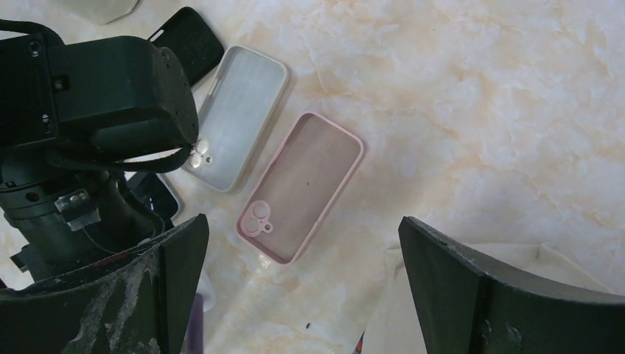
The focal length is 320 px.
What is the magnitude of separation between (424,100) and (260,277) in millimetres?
247

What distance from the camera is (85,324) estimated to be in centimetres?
6.6

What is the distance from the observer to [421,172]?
1.012 feet

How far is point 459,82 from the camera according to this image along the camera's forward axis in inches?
11.96

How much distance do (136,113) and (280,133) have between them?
0.197 m

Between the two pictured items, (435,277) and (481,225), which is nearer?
(435,277)

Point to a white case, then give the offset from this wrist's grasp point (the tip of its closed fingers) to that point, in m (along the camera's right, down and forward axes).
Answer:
[239,110], offset (-0.076, -0.095, 0.199)

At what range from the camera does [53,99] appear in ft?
0.471

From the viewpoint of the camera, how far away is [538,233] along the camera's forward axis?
286 millimetres

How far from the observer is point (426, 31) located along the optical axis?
311mm

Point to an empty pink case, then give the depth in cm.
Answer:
(306,178), 33.2 cm

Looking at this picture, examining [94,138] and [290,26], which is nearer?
[94,138]

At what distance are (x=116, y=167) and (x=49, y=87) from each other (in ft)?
0.175

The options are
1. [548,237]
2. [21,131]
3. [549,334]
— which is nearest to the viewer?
[549,334]

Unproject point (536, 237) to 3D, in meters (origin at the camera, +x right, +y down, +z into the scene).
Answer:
(0.203, 0.053, 0.286)

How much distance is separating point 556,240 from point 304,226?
0.233 metres

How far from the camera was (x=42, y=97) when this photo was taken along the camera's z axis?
0.143 m

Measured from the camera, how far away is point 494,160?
295 millimetres

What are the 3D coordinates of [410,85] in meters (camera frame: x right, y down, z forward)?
(0.096, -0.093, 0.313)
